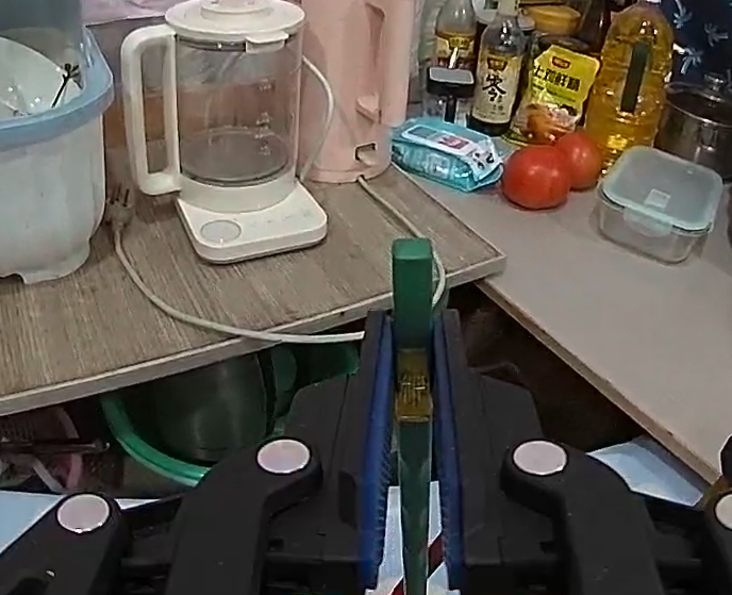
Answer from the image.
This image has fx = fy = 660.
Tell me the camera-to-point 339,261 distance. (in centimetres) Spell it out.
sixty-six centimetres
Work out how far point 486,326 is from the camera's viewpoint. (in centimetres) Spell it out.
eighty-nine centimetres
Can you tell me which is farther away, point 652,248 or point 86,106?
point 652,248
